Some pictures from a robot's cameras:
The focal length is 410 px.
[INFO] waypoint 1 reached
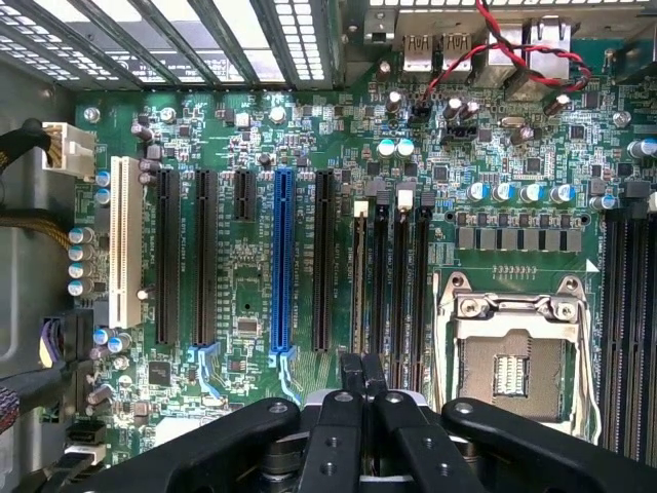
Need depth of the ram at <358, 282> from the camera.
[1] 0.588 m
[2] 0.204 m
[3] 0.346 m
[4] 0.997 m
2
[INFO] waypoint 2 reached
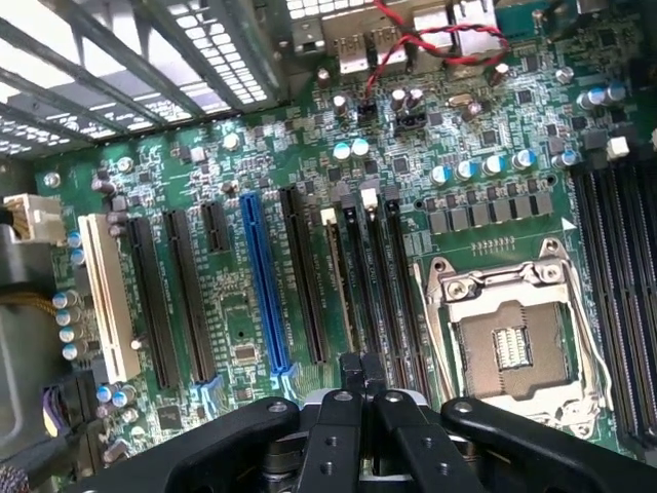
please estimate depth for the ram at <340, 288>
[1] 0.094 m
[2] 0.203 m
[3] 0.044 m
2
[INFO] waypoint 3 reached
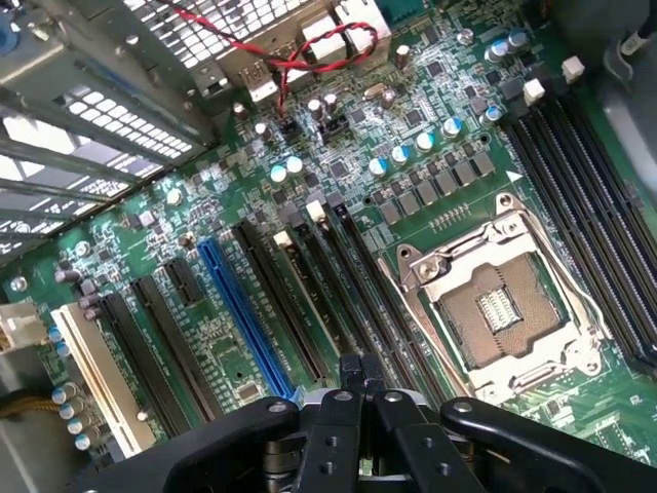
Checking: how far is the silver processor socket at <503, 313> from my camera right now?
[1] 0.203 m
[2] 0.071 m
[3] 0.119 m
1
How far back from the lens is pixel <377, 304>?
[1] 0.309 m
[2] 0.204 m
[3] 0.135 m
2
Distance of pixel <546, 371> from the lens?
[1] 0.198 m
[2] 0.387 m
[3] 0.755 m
1
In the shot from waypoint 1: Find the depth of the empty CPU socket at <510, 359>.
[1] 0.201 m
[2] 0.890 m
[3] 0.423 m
1
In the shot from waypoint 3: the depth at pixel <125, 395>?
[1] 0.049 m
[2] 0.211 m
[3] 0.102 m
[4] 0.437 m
2
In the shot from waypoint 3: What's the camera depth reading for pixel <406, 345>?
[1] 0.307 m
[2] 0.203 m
2
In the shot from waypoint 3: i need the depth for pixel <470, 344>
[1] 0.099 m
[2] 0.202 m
2
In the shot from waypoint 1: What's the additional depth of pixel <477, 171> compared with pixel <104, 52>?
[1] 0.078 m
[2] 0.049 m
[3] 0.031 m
3
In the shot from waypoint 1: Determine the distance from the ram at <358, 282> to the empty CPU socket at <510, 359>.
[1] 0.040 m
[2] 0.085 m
2
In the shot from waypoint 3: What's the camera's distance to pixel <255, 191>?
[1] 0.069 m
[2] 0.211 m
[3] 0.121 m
2
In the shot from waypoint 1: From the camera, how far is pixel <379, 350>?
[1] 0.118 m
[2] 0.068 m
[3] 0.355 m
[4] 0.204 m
4
